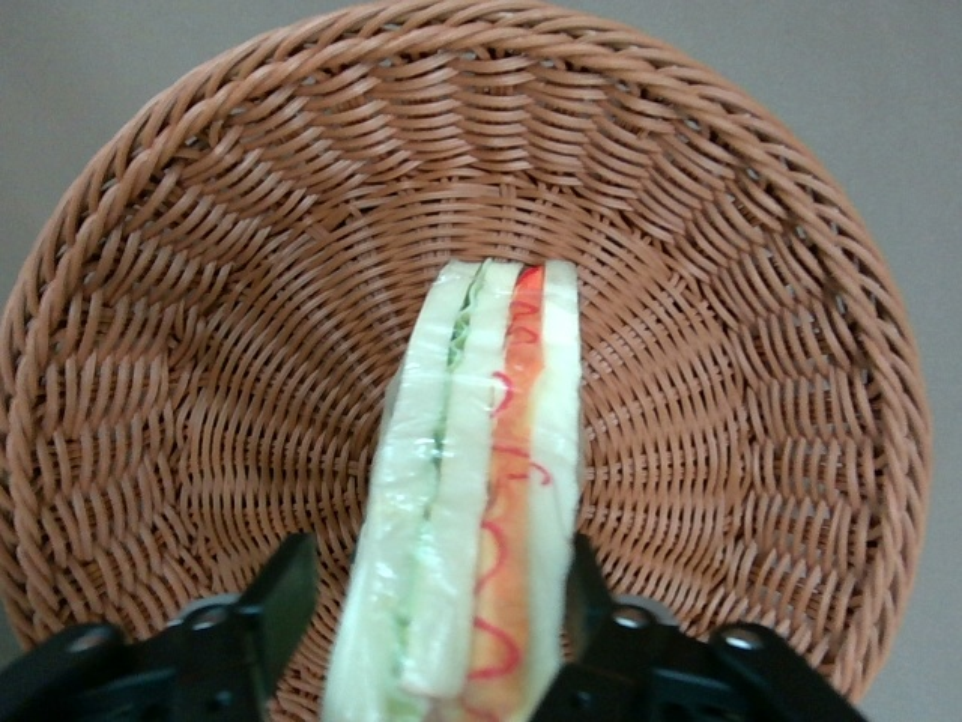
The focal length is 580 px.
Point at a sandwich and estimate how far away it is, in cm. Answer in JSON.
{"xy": [438, 584], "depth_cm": 12.2}
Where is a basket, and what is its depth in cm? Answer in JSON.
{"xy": [226, 303], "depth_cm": 21.9}
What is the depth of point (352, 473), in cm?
22.6
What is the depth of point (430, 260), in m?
0.22
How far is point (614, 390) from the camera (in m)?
0.22
